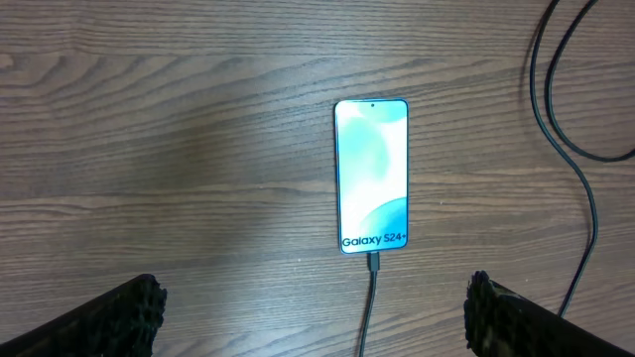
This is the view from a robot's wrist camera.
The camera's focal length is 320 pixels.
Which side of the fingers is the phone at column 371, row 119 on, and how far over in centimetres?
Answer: It's 5.3 centimeters right.
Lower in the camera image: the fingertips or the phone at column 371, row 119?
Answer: The fingertips are lower in the camera image.
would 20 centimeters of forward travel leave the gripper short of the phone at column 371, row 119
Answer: yes
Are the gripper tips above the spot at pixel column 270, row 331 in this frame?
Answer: Yes.
